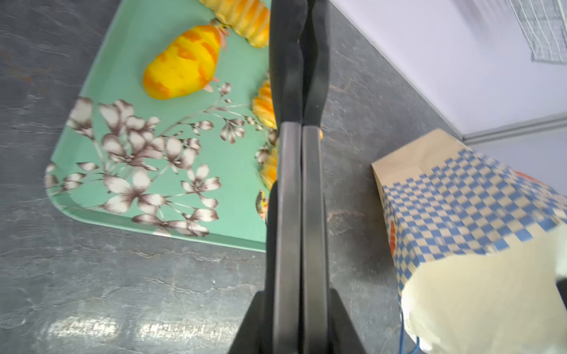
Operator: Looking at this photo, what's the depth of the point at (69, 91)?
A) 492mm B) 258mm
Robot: B)
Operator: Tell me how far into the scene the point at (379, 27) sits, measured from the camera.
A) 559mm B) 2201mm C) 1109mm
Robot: A)
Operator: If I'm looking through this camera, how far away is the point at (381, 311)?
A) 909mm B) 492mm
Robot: B)
